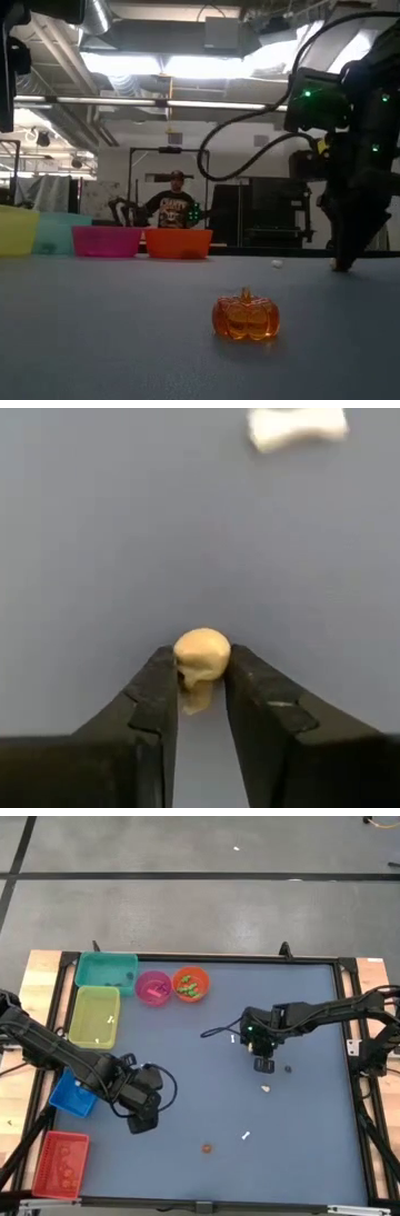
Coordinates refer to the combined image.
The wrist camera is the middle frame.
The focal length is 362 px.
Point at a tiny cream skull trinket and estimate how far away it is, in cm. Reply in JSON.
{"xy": [200, 658], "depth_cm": 9.5}
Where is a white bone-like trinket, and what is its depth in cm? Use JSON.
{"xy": [297, 426], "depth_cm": 9.8}
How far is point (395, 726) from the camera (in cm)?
10.6
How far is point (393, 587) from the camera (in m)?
0.10
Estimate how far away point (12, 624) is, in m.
0.11
